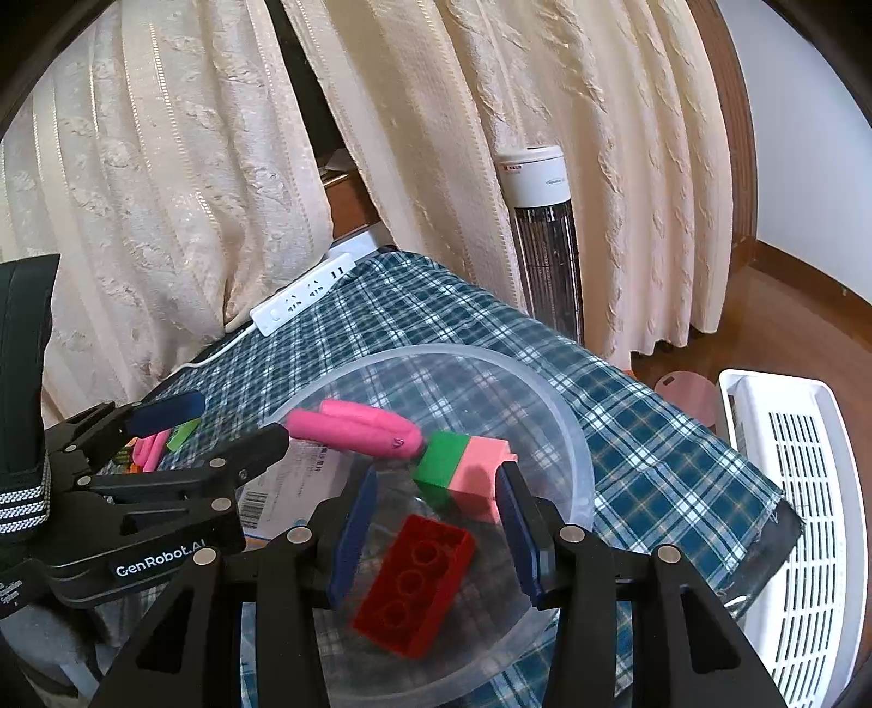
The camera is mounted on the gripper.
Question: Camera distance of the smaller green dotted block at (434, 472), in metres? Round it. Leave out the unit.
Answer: 0.16

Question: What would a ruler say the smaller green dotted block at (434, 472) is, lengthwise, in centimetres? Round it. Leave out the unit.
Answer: 4

